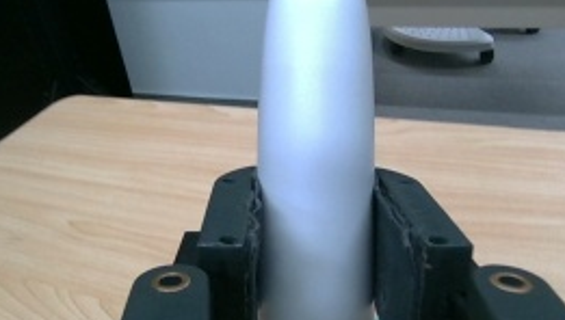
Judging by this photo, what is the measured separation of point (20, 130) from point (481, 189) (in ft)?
1.411

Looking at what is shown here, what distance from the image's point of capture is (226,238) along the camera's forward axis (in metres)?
0.076

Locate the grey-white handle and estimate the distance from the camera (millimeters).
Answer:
(314, 187), 91 millimeters

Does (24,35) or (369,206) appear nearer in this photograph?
(369,206)

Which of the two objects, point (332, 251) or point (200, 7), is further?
point (200, 7)

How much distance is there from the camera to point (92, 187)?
37.4 cm

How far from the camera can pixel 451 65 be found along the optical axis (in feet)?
5.817

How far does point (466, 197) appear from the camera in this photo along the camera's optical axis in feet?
1.041

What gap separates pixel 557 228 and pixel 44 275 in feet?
1.063

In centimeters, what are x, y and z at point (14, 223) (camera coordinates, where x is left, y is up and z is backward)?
(20.2, -4.8, -34.7)

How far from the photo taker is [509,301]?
65 mm

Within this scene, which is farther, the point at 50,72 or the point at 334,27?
the point at 50,72

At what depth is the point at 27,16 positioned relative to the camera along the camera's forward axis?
3.801 feet

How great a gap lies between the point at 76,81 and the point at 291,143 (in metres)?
1.331

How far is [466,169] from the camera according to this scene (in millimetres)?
342

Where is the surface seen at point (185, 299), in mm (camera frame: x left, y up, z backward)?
(14, -20, -65)

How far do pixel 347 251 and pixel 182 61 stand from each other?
1.446 meters

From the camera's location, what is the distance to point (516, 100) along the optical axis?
4.998ft
